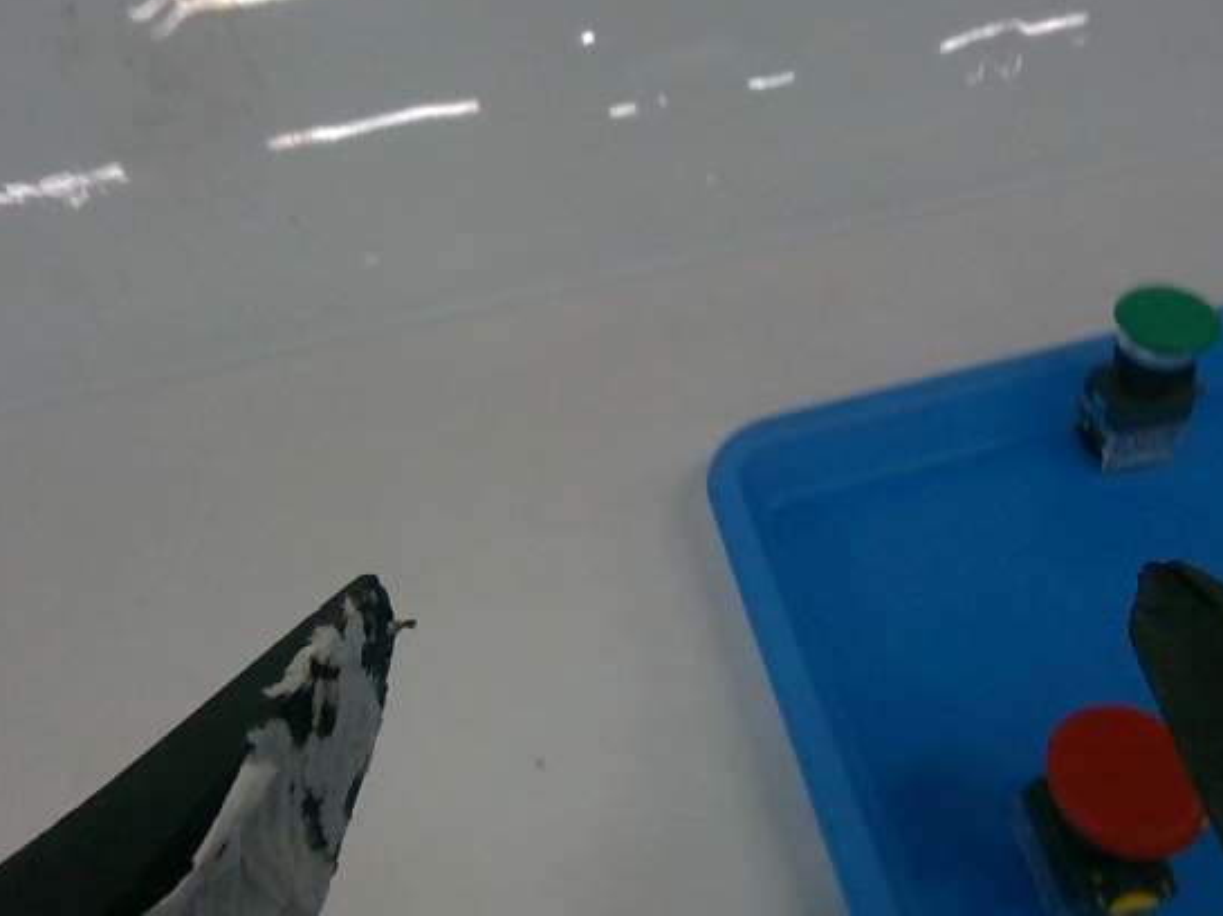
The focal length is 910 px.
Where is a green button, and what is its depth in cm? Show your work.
Location: (1168, 319)
Opposite edges: (1116, 319), (1219, 319)
Apparent span = 1219 - 1116 = 103 px
Actual span ≈ 3.8 cm
Distance = focal length · actual span / apparent span = 910 · 3.8 / 103 = 33.6 cm
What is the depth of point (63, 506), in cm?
43.3
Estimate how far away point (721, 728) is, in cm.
32.1
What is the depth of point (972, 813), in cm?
28.9
